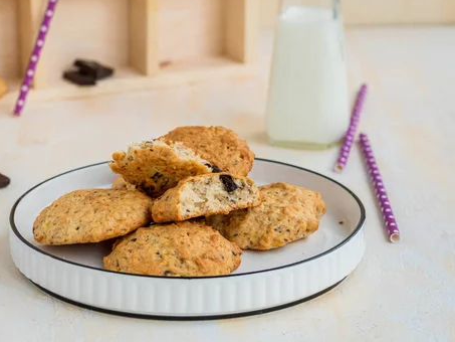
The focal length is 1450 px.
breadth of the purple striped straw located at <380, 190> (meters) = 0.007
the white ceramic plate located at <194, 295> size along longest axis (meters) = 0.189
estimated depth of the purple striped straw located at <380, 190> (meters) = 0.942
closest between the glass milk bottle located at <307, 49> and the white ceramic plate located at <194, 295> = white ceramic plate
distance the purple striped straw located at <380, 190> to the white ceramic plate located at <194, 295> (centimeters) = 22.7
